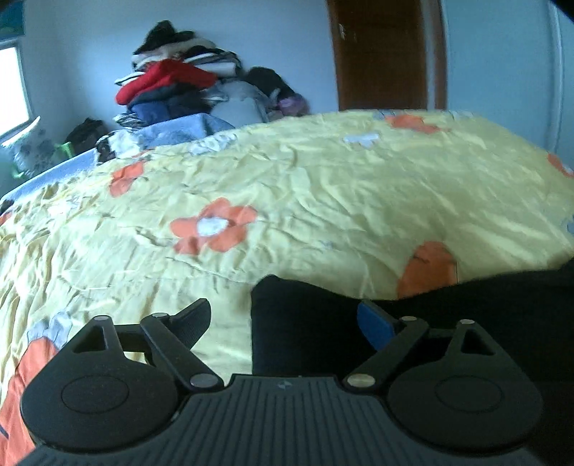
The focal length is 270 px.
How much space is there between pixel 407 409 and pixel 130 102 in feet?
6.483

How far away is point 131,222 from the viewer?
0.940ft

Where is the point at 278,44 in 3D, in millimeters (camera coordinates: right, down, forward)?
(-45, -1564, 1718)

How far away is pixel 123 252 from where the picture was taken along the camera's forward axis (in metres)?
0.239

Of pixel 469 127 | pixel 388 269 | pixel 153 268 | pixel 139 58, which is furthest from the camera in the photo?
pixel 139 58

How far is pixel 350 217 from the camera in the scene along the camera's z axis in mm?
229

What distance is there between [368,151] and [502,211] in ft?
0.645

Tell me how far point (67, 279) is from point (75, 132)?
2.536m

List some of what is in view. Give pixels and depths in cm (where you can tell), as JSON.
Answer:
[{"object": "black pants", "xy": [466, 315]}, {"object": "yellow flowered bedspread", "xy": [323, 186], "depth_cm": 27.7}]

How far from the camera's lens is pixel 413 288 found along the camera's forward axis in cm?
15.9

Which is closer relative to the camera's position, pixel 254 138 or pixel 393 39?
pixel 254 138

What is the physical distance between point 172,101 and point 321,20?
4.506 ft

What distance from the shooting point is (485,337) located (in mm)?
71

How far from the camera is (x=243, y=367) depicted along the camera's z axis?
136 millimetres

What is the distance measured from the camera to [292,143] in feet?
1.303

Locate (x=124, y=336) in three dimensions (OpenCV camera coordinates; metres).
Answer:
(-0.059, 0.035, 0.080)

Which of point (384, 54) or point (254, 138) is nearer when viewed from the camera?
point (254, 138)

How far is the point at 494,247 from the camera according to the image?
169 mm
